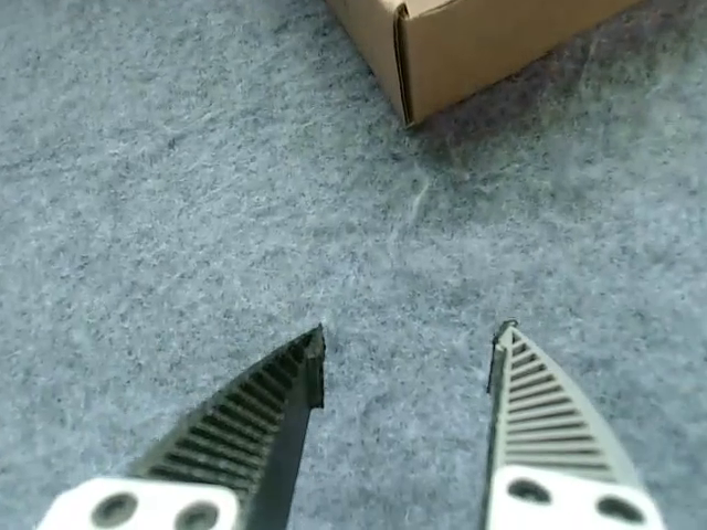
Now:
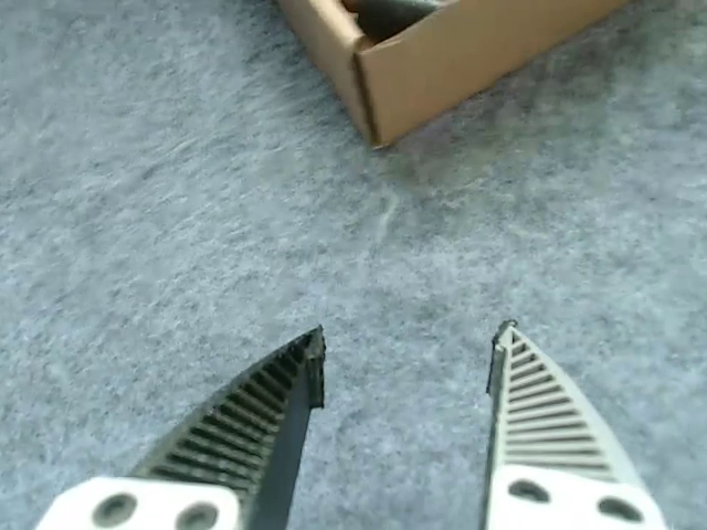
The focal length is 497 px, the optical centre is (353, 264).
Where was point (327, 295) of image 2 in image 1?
[356, 275]
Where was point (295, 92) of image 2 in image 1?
[326, 65]
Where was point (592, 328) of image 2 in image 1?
[628, 323]
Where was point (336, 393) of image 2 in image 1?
[361, 375]
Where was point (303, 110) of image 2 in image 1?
[333, 85]
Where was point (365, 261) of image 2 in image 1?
[394, 242]
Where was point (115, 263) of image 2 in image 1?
[139, 233]
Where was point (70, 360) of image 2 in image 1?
[92, 327]
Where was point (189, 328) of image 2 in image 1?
[213, 301]
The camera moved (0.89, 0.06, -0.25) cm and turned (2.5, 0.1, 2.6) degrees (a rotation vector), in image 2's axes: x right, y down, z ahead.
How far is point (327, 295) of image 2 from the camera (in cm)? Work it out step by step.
In image 1: (356, 275)
Lens distortion: small
Corrected for the turn = (356, 275) rotated by (-2.5, -0.1, -2.6) degrees = (356, 297)
Disparity in x = 356 - 327 = 29 px
Pixels from centre = 356 - 353 = 3 px
Depth = (focal length * move right - pixels from centre * move ahead) / disparity = (497 * 0.89 - 3 * (-0.25)) / 29 = (442.33 - (-0.75)) / 29 = 443.08 / 29 = 15.3 cm
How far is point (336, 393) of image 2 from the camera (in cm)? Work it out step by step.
In image 1: (361, 375)
Lens distortion: small
Corrected for the turn = (361, 375) rotated by (-2.5, -0.1, -2.6) degrees = (366, 398)
Disparity in x = 366 - 336 = 30 px
Pixels from centre = 366 - 353 = 13 px
Depth = (focal length * move right - pixels from centre * move ahead) / disparity = (497 * 0.89 - 13 * (-0.25)) / 30 = (442.33 - (-3.25)) / 30 = 445.58 / 30 = 14.9 cm
